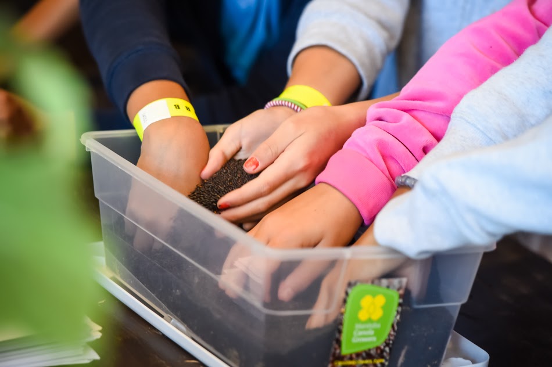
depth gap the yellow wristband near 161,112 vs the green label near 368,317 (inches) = 6.6
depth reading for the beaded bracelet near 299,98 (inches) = 28.7
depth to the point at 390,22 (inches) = 32.0
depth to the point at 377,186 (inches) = 22.9
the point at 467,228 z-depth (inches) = 19.0
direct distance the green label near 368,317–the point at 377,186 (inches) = 4.1
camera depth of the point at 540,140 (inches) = 18.5
